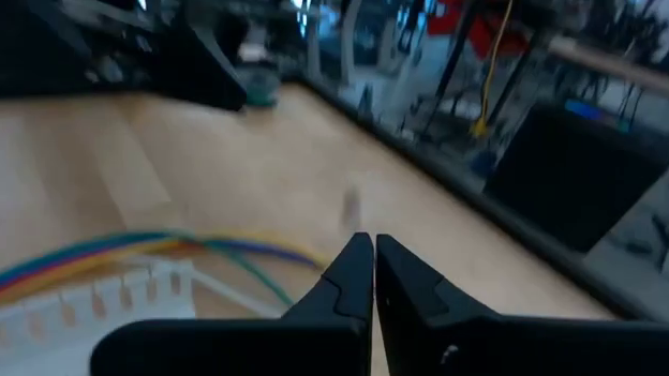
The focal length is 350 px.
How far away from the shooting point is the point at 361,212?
38.9 centimetres

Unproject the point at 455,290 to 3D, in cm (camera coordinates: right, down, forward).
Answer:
(2.4, 2.0, 6.9)

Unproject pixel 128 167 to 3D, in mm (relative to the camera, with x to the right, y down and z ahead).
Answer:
(-203, -20, 344)

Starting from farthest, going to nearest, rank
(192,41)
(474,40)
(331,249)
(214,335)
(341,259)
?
1. (474,40)
2. (331,249)
3. (192,41)
4. (341,259)
5. (214,335)

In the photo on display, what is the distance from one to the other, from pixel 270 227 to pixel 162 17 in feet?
0.628

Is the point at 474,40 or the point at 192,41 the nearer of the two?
the point at 192,41

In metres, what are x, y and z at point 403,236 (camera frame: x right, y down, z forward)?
(0.075, 0.052, 0.378)

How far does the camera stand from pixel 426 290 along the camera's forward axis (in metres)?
0.069

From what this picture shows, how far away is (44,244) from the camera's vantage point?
25.6 centimetres

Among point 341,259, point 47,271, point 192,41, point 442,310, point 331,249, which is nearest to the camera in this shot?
point 442,310

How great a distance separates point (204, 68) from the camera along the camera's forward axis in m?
0.192

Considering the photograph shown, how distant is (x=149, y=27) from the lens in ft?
0.625

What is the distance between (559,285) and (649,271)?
82.01 inches

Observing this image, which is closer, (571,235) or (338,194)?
(338,194)

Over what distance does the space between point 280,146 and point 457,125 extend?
2.572m

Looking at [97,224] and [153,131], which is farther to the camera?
[153,131]

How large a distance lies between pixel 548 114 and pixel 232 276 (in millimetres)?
1879

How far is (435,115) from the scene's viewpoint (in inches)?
113.28

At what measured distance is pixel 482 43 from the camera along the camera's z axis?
290.7cm

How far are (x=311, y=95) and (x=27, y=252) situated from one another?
46.4 cm

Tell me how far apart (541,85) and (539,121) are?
1.084 metres

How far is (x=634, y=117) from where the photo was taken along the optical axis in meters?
2.035

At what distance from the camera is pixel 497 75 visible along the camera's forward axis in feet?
9.194
